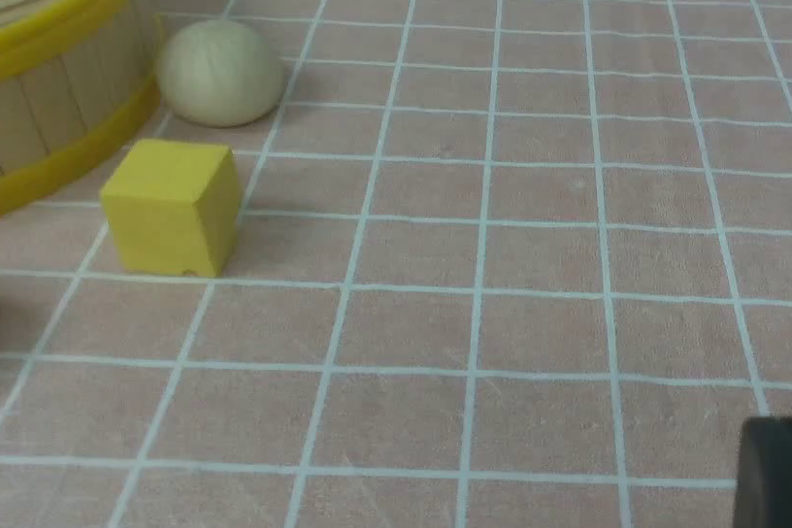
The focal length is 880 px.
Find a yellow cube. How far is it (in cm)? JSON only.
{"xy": [172, 193], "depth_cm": 30.8}
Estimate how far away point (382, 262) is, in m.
0.338
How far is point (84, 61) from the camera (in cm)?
35.6
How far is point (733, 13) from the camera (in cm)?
50.3
